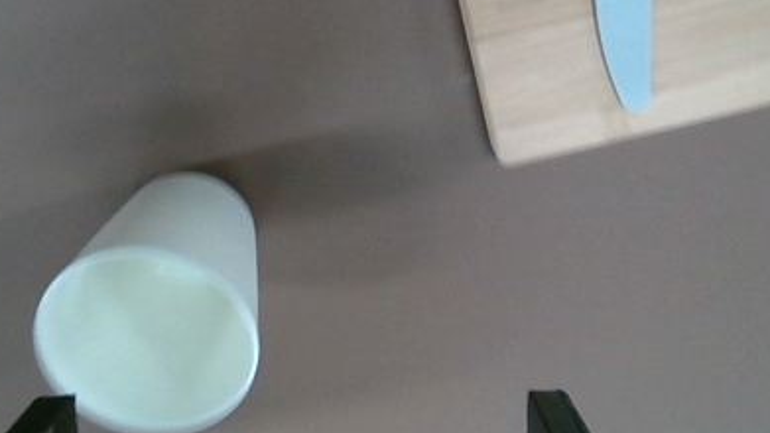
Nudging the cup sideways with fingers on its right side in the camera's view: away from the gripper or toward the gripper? away from the gripper
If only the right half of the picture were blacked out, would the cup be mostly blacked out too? no
